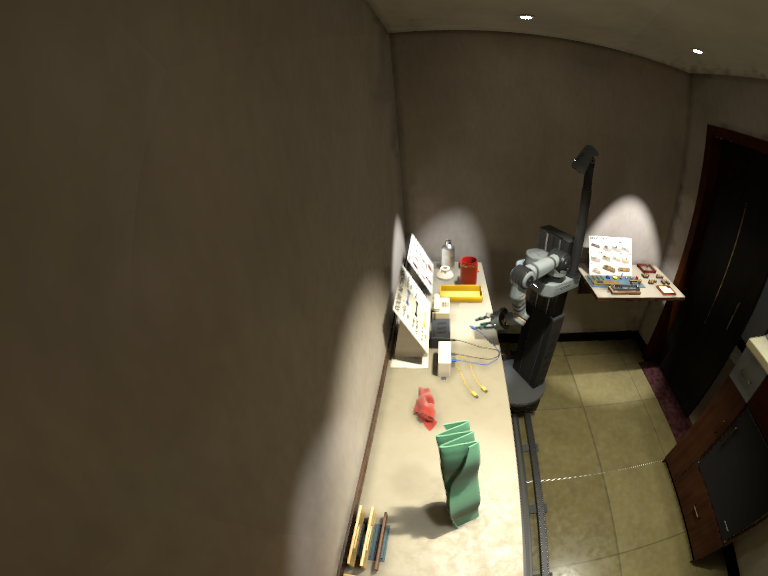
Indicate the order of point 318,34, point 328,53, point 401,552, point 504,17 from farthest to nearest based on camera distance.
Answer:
point 504,17
point 401,552
point 328,53
point 318,34

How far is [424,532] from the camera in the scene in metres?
0.862

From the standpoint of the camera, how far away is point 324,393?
2.375 feet

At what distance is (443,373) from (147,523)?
138.6 cm

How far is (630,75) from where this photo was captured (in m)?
1.448

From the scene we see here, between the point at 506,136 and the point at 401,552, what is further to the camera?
the point at 506,136

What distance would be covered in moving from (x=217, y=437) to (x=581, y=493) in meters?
2.185

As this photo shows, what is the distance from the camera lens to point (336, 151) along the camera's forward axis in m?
0.788

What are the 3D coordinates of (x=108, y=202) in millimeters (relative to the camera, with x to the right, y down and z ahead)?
(-230, -71, 193)

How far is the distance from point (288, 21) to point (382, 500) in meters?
1.391

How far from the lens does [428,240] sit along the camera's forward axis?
2.422m

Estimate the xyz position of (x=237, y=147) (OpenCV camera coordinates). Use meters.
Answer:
(-0.197, -0.189, 0.375)

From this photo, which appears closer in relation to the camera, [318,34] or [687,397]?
[318,34]

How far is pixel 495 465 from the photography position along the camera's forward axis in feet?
3.450

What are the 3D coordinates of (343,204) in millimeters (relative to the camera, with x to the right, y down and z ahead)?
(-112, -231, 867)

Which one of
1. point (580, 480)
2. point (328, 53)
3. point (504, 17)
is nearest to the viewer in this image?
point (328, 53)

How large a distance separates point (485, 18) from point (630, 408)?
291.8 centimetres

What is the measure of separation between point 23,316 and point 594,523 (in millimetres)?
2391

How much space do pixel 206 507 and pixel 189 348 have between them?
0.202 m

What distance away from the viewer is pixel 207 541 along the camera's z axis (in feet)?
0.884

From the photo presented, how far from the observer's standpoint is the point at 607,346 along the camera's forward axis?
2562 mm

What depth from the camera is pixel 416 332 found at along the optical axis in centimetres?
148.1
